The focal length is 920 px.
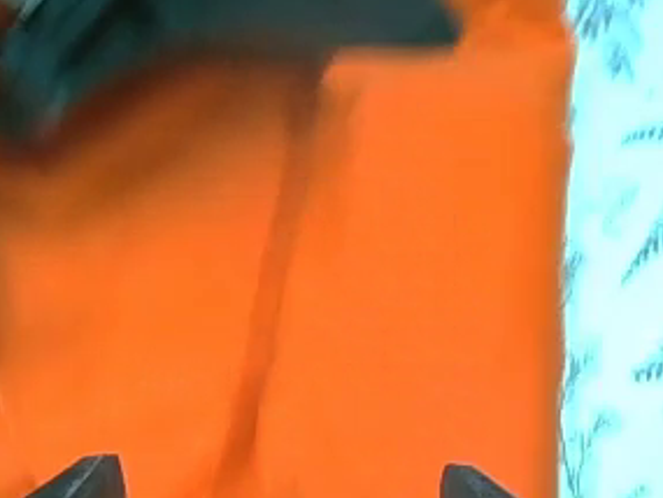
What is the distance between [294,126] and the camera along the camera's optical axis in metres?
0.26

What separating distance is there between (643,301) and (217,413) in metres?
0.13

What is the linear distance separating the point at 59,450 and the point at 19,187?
0.234 ft

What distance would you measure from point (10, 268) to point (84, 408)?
4.3 cm

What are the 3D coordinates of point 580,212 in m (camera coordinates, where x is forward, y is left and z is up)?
(0.284, -0.075, 0.010)

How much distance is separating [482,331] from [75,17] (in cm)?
12.1

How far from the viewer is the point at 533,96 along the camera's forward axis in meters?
0.25

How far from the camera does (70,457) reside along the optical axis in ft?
0.76

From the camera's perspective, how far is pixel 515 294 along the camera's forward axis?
0.24 m

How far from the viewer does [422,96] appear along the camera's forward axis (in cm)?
24.2

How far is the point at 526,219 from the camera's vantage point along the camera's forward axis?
242 millimetres

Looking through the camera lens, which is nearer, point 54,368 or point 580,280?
point 54,368

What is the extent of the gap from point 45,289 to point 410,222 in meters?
0.10

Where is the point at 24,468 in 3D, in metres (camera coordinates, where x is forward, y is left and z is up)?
(0.230, 0.081, -0.057)

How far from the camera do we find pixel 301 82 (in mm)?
264

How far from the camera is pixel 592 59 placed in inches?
11.52

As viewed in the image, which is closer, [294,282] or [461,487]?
[461,487]

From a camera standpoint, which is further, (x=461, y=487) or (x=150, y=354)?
(x=150, y=354)

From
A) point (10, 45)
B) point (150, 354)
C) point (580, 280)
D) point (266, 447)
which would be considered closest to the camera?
point (10, 45)

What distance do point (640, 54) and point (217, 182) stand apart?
13.9cm

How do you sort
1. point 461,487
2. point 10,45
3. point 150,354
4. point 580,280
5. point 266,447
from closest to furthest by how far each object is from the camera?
point 461,487 → point 10,45 → point 266,447 → point 150,354 → point 580,280

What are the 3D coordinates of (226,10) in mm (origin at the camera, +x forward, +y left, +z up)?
(220, 25, 55)

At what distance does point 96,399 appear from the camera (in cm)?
23.9
